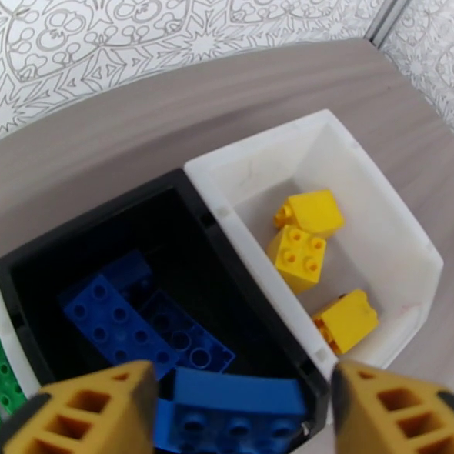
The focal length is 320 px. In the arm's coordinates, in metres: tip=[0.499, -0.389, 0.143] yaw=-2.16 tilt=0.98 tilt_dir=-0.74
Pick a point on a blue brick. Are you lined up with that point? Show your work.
Blue brick: at (231, 418)
Spot straight below the gripper: (198, 378)
Error right in the picture ≈ -0.003 m
Error up in the picture ≈ -0.013 m
Picture right, in the arm's axes = (cos(yaw), sin(yaw)) = (cos(-2.16), sin(-2.16)) = (-0.556, -0.831)
Picture up, in the arm's axes = (-sin(yaw), cos(yaw)) = (0.831, -0.556)
Move = error right × picture right + error up × picture up = -0.003 × (-0.556, -0.831) + (-0.013) × (0.831, -0.556) = (-0.009, 0.010) m
New position = tip + move = (0.499, -0.389) + (-0.009, 0.010) = (0.490, -0.379) m
Length of the move = √((-0.009)² + 0.010²) = 0.013 m
Lined up (within 0.02 m)? 0.013 < 0.02, so yes
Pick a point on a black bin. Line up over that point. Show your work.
Black bin: at (168, 198)
Spot straight below the gripper: (198, 378)
Error right in the picture ≈ -0.028 m
Error up in the picture ≈ 0.093 m
Picture right, in the arm's axes = (cos(yaw), sin(yaw)) = (cos(-2.16), sin(-2.16)) = (-0.556, -0.831)
Picture up, in the arm's axes = (-sin(yaw), cos(yaw)) = (0.831, -0.556)
Move = error right × picture right + error up × picture up = -0.028 × (-0.556, -0.831) + 0.093 × (0.831, -0.556) = (0.093, -0.028) m
New position = tip + move = (0.499, -0.389) + (0.093, -0.028) = (0.592, -0.417) m
Length of the move = √(0.093² + (-0.028)²) = 0.097 m
Lined up before the move (within 0.02 m)? 0.097 ≥ 0.02, so no
